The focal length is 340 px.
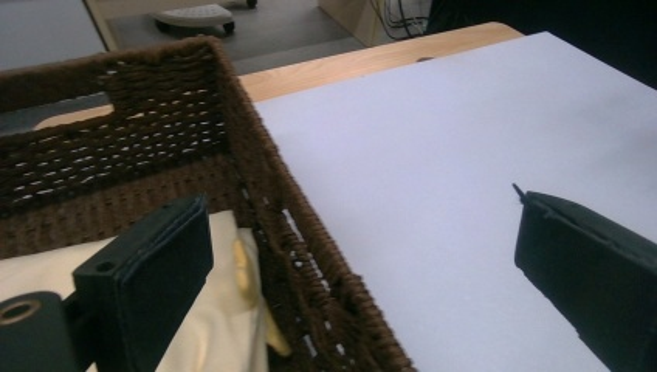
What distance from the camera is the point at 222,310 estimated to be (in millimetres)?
195

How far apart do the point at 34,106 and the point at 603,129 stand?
0.597 meters

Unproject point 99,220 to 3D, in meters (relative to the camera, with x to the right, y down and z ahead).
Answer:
(-0.197, 0.030, 0.286)

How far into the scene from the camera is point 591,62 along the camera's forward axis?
544mm

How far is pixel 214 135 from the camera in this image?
337 mm

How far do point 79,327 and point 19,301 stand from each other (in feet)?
0.039

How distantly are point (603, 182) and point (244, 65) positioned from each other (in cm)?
154.0

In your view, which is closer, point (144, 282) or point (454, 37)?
point (144, 282)

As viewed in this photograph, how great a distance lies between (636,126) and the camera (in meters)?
0.438

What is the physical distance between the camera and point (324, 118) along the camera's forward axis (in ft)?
1.336

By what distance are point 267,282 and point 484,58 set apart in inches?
19.14

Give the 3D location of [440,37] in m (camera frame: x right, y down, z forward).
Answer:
(0.202, -0.268, 0.606)

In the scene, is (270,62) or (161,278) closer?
(161,278)

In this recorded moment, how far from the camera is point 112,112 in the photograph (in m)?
0.275

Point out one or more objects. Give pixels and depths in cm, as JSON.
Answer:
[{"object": "basket wall", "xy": [271, 225], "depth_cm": 24.2}, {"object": "cloth", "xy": [211, 321], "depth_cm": 19.0}, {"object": "bare white desk", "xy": [433, 155], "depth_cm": 37.6}]

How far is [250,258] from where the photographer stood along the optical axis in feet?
0.727

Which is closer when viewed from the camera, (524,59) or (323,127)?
(323,127)

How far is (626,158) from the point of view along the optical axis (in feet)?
1.293
